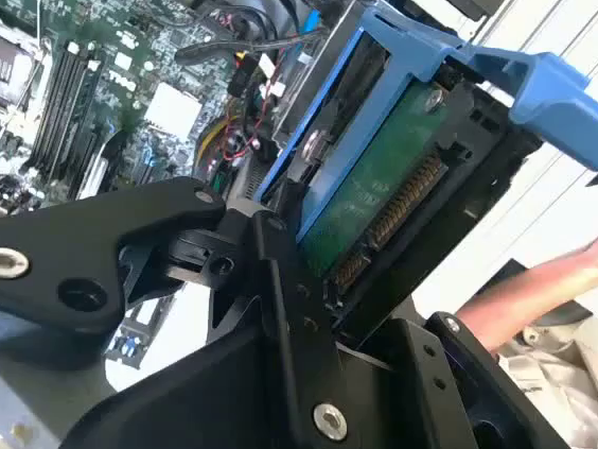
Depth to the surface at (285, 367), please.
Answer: 7.0 centimetres.
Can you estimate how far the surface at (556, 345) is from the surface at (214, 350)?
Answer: 90.0 centimetres.
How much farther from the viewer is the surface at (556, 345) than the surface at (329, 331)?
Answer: 70.4 centimetres.
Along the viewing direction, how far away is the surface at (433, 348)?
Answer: 9.9 centimetres.
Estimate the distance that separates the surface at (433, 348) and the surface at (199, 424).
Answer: 6.0 centimetres.
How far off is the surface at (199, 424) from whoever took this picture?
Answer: 6.2 centimetres.
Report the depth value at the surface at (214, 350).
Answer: 7.4 centimetres.
